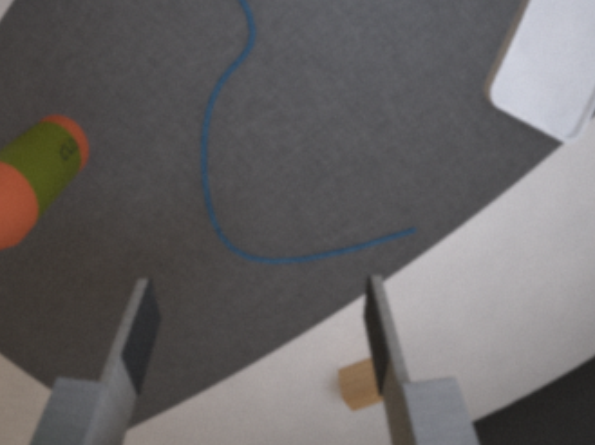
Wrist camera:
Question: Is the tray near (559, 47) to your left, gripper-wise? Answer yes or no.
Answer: No

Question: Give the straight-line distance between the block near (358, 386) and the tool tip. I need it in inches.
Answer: 12.0 inches

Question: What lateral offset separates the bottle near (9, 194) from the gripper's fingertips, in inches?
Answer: 5.5 inches to the left

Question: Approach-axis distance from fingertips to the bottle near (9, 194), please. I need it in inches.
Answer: 3.0 inches

